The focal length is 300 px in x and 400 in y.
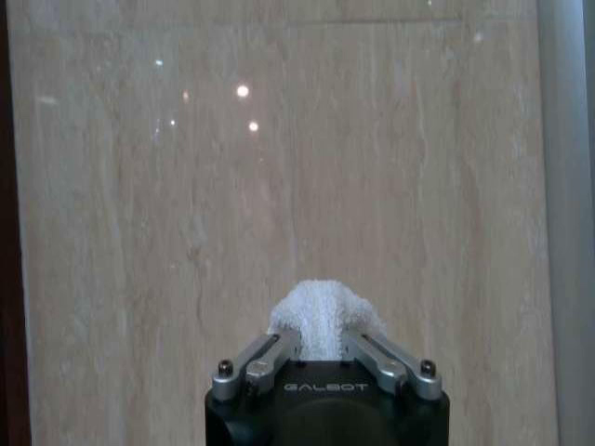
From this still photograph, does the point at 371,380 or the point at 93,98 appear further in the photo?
the point at 93,98

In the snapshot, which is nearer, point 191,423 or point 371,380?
point 371,380

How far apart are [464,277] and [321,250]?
0.437ft

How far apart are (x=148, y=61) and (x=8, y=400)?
9.37 inches

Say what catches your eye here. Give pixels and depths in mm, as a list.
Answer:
- towel (321, 315): 177 mm

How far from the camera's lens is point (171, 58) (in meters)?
0.267

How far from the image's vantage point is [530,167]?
285 millimetres

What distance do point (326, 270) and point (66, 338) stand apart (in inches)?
8.91

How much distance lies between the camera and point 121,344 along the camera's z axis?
257 mm

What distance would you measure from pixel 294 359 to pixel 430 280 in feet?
0.546

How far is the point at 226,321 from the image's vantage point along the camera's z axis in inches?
10.34

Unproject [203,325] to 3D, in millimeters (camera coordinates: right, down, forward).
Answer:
(-85, 62, 261)

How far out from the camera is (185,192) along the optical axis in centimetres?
26.4

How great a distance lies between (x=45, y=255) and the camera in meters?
0.256

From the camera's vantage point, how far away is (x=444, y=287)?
0.904 ft

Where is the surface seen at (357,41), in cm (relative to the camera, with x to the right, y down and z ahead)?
(5.1, -13.0, 27.8)

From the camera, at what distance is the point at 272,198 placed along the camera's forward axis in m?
0.268
